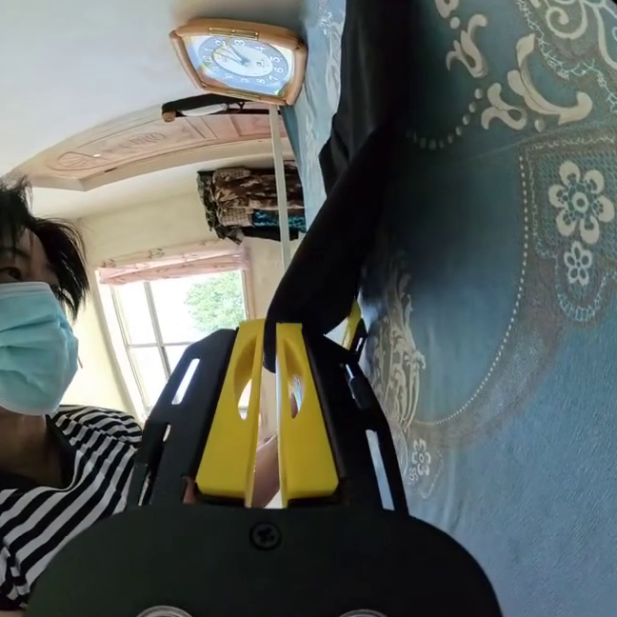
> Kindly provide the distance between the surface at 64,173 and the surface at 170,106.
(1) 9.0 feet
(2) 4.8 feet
(2) 4.8 feet
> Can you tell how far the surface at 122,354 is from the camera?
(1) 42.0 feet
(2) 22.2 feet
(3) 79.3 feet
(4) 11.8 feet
(4) 11.8 feet
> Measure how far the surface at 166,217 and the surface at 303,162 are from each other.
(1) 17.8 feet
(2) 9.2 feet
(2) 9.2 feet
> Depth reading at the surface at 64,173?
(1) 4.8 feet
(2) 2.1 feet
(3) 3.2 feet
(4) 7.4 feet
(1) 4.8 feet
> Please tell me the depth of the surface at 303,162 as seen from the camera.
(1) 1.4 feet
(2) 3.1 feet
(2) 3.1 feet
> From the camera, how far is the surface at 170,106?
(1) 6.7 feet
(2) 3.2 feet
(2) 3.2 feet
